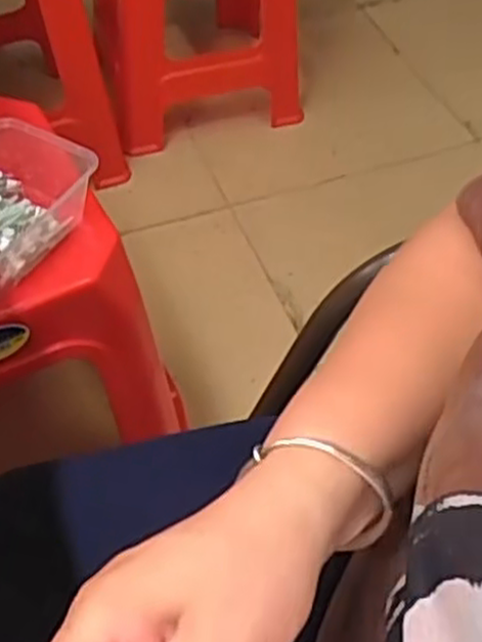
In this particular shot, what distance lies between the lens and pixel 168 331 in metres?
1.157

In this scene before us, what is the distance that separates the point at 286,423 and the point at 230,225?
3.259 feet

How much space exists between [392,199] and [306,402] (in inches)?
42.52

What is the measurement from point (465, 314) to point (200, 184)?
1033 mm

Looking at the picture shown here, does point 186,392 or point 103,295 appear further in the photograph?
point 186,392

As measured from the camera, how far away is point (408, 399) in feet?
1.110

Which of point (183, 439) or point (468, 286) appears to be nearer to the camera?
point (468, 286)

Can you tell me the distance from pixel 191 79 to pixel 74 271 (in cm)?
74.7

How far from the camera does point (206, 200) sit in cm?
134.4

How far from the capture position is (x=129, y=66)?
1317 mm

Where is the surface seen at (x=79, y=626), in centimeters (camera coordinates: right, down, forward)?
(-5.5, 10.3, 27.2)

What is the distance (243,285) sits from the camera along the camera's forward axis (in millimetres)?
1252

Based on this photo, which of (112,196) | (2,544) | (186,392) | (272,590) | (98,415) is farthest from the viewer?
(112,196)

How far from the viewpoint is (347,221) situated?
136.4cm

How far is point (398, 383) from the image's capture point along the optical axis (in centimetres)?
34.2

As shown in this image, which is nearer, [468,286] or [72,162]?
[468,286]

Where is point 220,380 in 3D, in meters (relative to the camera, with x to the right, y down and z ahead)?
(-0.030, 0.084, 1.134)

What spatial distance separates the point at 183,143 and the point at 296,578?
48.42 inches

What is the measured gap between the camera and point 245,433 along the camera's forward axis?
55.7 cm

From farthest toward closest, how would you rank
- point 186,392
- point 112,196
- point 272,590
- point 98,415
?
point 112,196, point 186,392, point 98,415, point 272,590

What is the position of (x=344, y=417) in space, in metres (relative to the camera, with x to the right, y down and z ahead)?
(0.043, 0.040, 0.336)

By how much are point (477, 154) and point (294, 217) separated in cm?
35.7

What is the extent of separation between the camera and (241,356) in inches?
45.49
